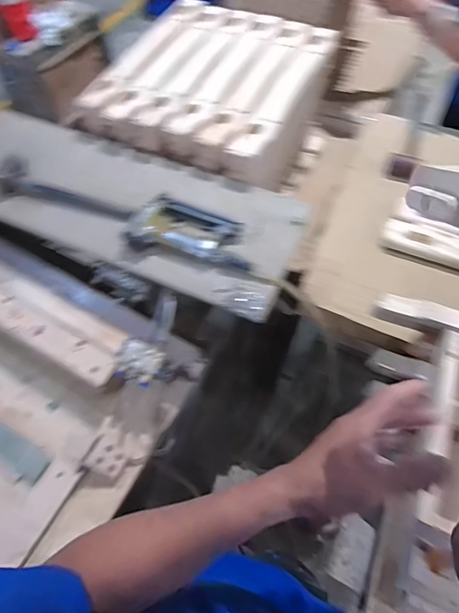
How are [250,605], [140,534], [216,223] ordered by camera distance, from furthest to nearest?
[216,223], [250,605], [140,534]

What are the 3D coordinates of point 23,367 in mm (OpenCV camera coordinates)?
(-395, 116, 740)

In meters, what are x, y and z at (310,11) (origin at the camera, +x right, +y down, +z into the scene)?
(0.239, -0.873, 1.138)

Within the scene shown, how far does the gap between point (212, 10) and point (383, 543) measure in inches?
48.51

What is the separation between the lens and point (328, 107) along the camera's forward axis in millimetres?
1248

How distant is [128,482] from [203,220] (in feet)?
1.581

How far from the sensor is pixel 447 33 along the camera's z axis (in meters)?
0.989

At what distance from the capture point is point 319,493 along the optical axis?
13.87 inches

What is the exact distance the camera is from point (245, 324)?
4.113 feet

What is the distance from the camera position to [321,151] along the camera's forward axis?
113.9 cm

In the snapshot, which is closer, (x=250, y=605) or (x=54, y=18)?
(x=250, y=605)

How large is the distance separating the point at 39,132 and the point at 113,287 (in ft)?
1.309

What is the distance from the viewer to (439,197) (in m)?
0.235

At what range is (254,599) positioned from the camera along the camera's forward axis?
462mm

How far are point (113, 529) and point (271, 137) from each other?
713 mm

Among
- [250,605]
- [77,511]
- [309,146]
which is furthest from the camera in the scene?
[309,146]

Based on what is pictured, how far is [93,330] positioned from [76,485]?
25.8cm

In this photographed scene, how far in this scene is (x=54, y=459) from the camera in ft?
2.181

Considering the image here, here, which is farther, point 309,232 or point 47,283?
point 309,232

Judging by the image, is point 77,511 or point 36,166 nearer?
point 77,511

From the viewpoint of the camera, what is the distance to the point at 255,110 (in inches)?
32.51

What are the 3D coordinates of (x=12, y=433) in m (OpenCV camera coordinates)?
(-0.375, 0.219, 0.672)

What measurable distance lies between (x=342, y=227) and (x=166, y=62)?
0.580 meters
